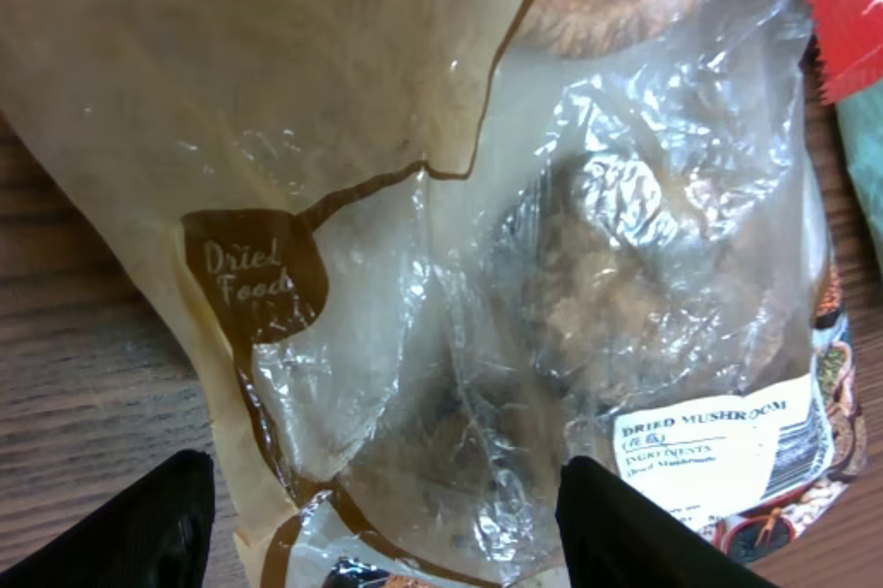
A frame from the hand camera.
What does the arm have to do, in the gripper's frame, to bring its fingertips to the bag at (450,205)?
1.0 cm right, 4.4 cm up, 1.7 cm forward

